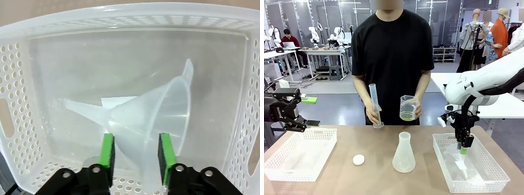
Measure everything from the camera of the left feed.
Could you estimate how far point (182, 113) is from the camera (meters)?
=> 0.192 meters
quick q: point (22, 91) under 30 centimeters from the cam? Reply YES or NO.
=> YES
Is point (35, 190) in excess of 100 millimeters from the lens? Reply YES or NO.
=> YES
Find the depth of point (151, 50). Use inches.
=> 7.2 inches
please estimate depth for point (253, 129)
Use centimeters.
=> 14.7 centimeters
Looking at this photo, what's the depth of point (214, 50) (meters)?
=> 0.166 meters
